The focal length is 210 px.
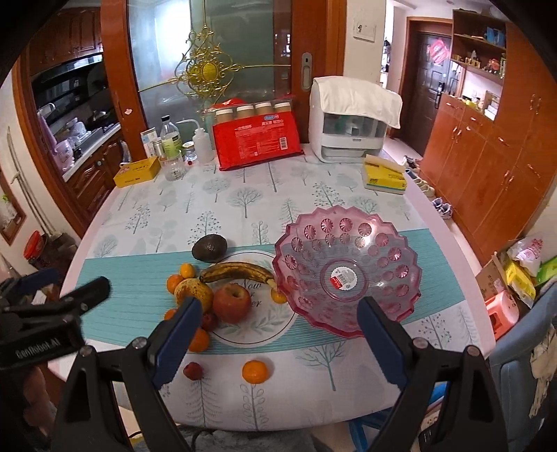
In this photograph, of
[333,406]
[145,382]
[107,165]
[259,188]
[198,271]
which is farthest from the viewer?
[107,165]

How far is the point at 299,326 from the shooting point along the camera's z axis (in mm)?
347

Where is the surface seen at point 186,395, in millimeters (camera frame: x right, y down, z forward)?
(-154, 259, 258)

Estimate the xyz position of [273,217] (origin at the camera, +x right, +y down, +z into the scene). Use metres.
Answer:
(-0.014, -0.053, 0.517)

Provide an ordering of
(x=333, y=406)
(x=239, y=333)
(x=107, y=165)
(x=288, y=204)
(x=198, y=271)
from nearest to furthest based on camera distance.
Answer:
(x=333, y=406), (x=239, y=333), (x=198, y=271), (x=288, y=204), (x=107, y=165)

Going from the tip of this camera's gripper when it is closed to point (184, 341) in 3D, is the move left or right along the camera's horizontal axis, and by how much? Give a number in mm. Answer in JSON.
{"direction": "left", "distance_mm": 48}

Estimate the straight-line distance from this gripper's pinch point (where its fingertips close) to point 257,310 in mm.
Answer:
257

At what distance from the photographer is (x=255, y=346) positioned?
1.061 ft

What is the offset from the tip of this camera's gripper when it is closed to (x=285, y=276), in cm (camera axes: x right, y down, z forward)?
(1.0, 2.5, 21.7)

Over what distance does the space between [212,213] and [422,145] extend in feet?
10.14

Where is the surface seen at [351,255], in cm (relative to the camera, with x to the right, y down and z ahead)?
(15.3, 3.5, 43.3)

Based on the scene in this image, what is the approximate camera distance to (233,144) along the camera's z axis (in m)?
0.61

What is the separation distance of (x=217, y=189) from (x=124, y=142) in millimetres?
1711

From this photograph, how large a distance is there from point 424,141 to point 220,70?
9.523 feet

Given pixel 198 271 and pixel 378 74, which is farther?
pixel 378 74

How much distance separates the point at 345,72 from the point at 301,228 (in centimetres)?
64.5

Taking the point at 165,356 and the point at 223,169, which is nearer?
the point at 165,356

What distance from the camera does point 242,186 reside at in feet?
1.98

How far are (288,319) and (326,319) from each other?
8.0 centimetres

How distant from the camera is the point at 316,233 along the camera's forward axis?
433 mm

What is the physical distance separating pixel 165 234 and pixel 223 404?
1.353ft

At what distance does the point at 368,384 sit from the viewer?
269 millimetres

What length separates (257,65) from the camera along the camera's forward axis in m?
0.58

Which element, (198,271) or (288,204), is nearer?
(198,271)

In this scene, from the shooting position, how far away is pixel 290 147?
0.68 metres

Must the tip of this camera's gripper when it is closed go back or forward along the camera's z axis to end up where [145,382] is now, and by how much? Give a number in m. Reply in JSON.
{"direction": "back", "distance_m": 0.079}

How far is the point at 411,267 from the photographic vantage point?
347 millimetres
